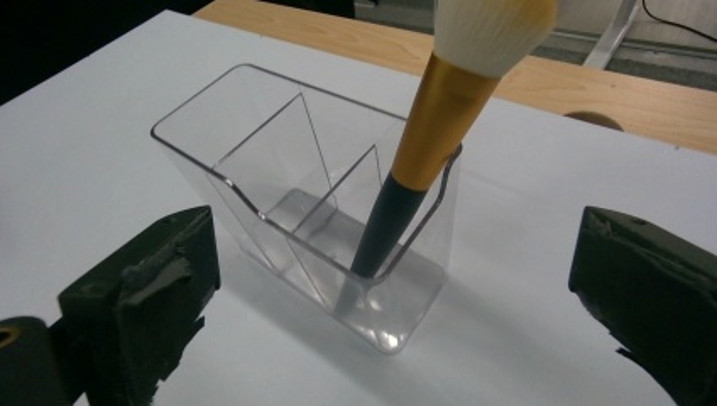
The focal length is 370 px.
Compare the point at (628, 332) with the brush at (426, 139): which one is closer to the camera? the point at (628, 332)
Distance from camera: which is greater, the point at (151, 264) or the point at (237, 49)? the point at (237, 49)
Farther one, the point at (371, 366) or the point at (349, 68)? the point at (349, 68)
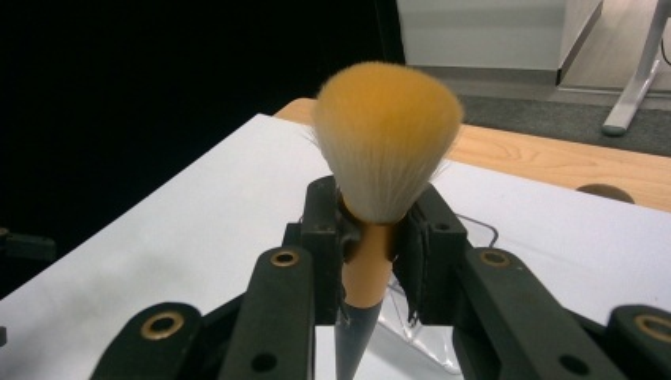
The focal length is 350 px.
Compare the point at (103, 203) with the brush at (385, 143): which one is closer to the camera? the brush at (385, 143)
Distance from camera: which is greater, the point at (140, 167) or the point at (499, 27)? the point at (499, 27)
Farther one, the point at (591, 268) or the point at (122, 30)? the point at (122, 30)
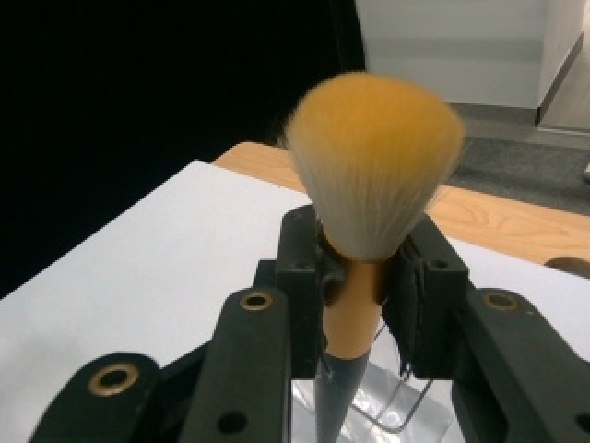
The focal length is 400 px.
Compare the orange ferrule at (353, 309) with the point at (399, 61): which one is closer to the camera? the orange ferrule at (353, 309)
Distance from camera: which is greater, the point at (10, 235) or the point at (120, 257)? the point at (10, 235)
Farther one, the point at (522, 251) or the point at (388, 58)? the point at (388, 58)
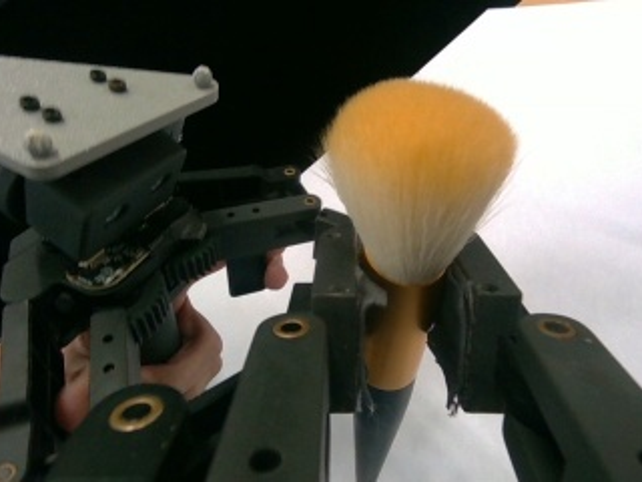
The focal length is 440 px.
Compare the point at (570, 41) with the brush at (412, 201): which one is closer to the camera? the brush at (412, 201)
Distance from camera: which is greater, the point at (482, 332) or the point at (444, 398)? the point at (444, 398)
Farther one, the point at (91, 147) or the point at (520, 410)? the point at (91, 147)
